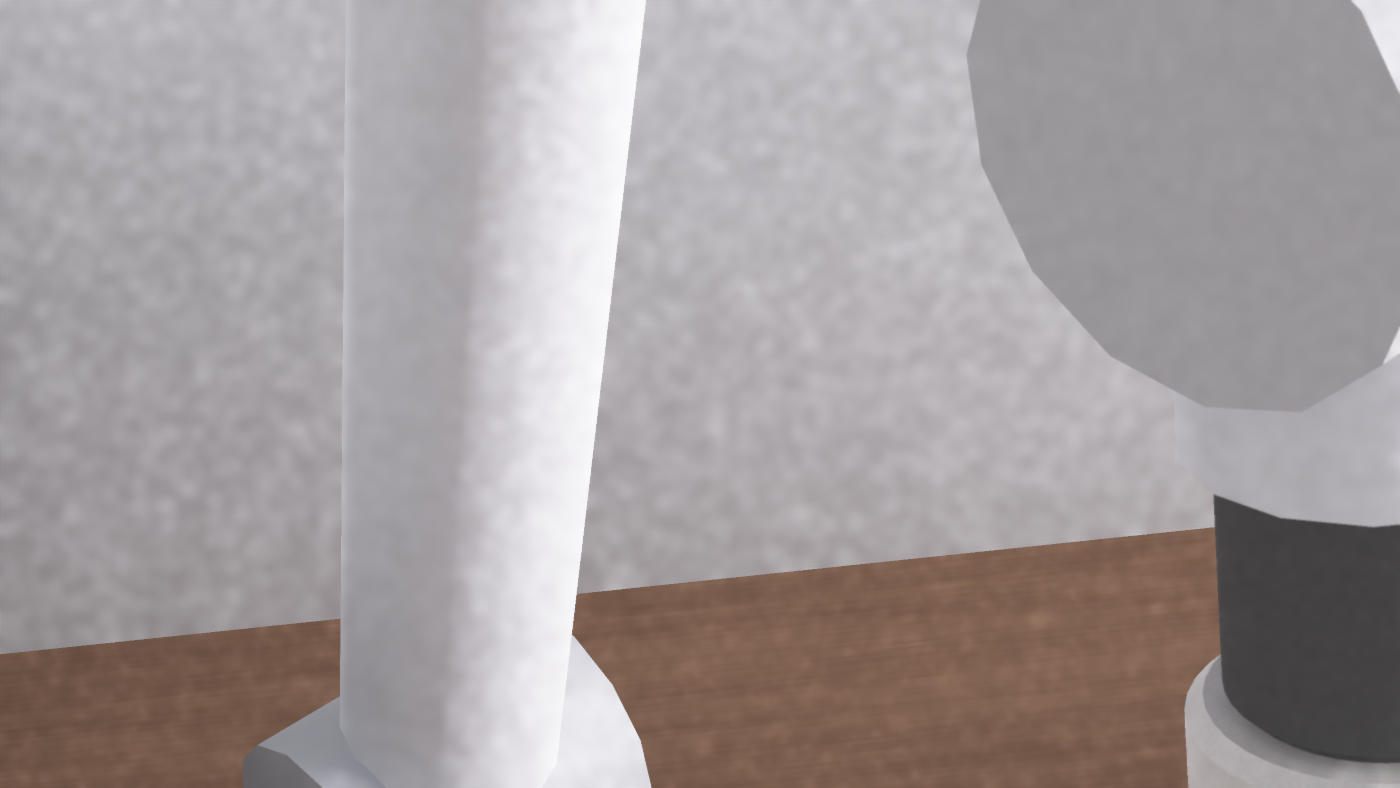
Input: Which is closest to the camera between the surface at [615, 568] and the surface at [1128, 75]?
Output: The surface at [1128, 75]
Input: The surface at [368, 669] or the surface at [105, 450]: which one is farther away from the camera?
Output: The surface at [105, 450]
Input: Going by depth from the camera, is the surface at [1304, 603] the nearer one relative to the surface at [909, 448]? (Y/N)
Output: Y
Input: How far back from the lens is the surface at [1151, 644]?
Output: 108.0 cm
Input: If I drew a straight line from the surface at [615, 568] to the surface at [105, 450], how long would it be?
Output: 23.5 cm
